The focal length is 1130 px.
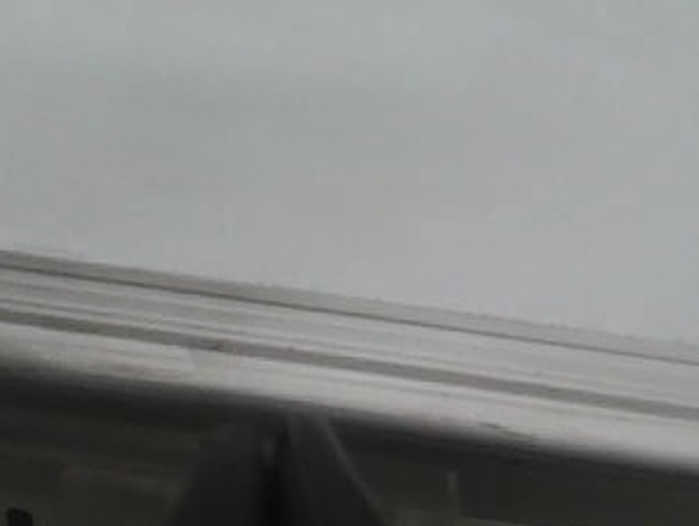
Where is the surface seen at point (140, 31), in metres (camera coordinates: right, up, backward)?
(-0.037, 0.041, -0.196)

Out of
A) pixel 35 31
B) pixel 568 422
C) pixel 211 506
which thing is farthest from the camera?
pixel 35 31

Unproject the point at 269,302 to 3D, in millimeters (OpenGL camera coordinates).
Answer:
(-13, -6, -182)

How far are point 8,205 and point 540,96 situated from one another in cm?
9.5

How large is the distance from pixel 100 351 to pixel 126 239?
3.8 centimetres

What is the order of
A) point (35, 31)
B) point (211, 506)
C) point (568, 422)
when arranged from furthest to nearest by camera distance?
point (35, 31) → point (568, 422) → point (211, 506)

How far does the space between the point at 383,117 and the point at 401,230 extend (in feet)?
0.07

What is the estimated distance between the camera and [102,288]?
0.17 m

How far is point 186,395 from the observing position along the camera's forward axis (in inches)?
6.39

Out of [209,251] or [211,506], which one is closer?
[211,506]

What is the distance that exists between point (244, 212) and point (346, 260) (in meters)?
0.02

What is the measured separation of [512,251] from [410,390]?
4.9 centimetres

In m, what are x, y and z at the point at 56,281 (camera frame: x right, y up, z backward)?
(-0.045, -0.003, -0.173)

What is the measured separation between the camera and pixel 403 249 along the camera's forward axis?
201mm

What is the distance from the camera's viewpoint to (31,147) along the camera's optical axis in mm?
195

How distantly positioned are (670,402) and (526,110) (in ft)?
0.20

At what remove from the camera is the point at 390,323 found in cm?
17.4

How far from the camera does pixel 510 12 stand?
0.20 metres

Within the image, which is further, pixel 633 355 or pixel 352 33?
pixel 352 33

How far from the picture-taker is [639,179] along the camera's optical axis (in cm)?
20.0

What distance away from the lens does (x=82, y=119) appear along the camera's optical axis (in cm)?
19.5

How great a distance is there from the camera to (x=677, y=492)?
16.0cm
